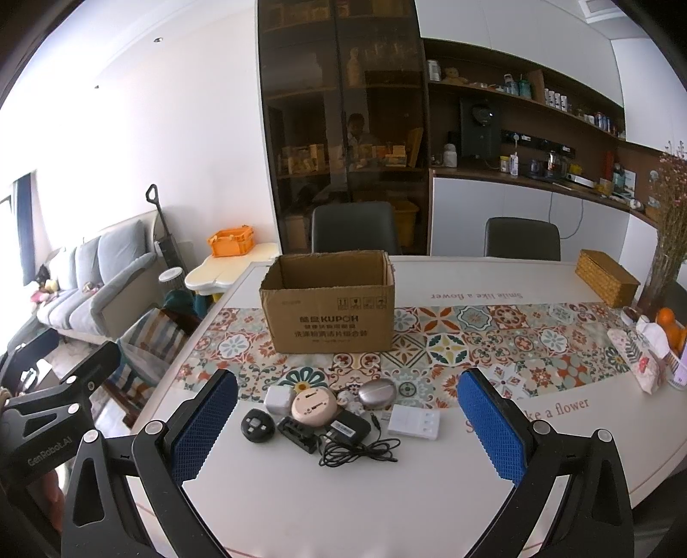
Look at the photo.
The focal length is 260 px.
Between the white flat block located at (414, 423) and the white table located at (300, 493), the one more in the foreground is the white table.
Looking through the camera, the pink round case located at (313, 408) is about 0.365 m away.
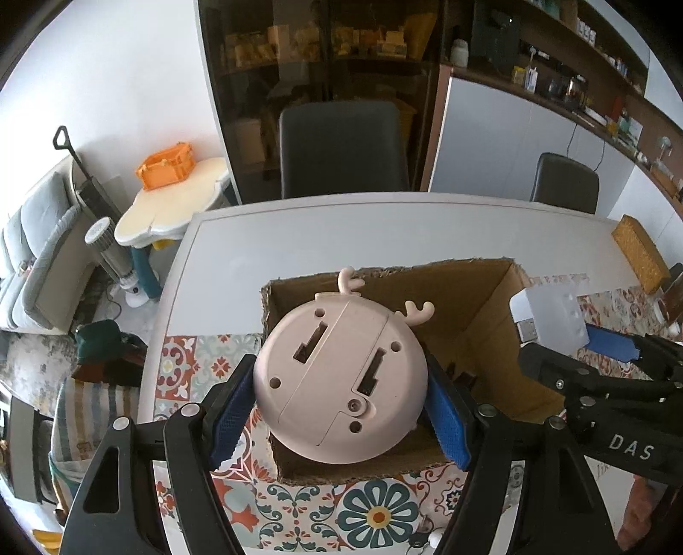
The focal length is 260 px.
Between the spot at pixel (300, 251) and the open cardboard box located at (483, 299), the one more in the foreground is the open cardboard box located at (483, 299).
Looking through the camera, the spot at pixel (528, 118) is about 0.670 m away.
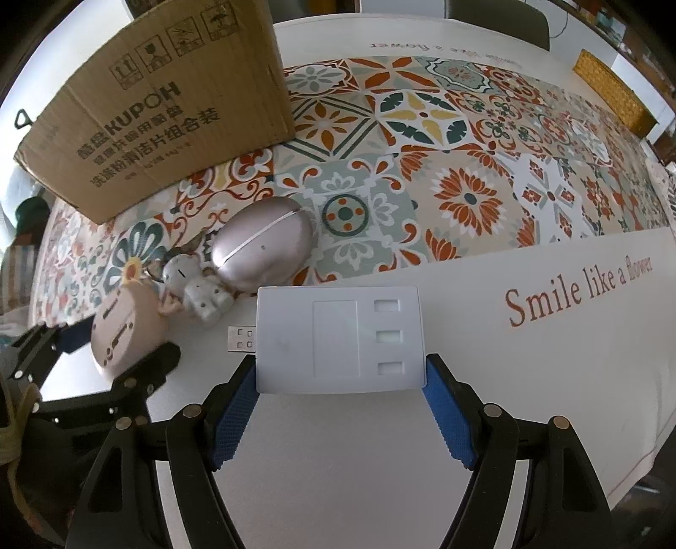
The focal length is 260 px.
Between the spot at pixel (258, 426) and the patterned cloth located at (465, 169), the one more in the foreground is the spot at pixel (258, 426).
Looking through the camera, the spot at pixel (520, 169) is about 0.168 m away.
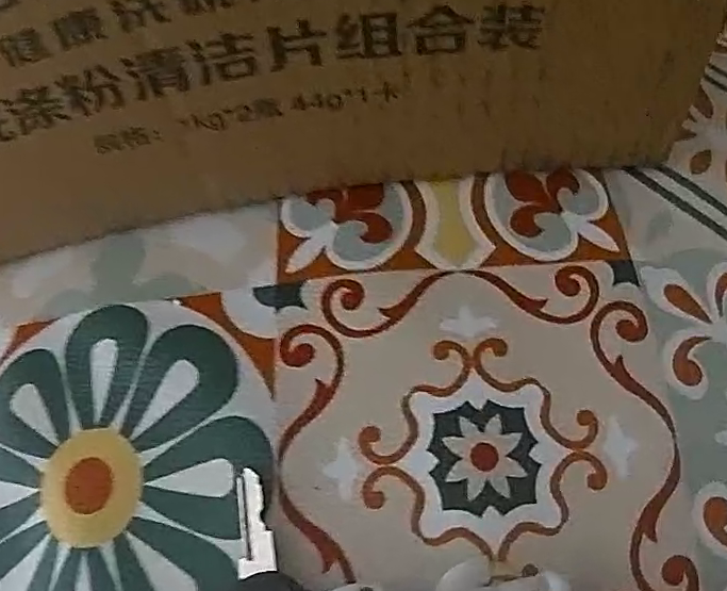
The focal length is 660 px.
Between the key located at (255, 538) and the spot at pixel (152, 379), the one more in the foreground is the key located at (255, 538).
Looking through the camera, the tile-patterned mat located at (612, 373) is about 0.144 m away.
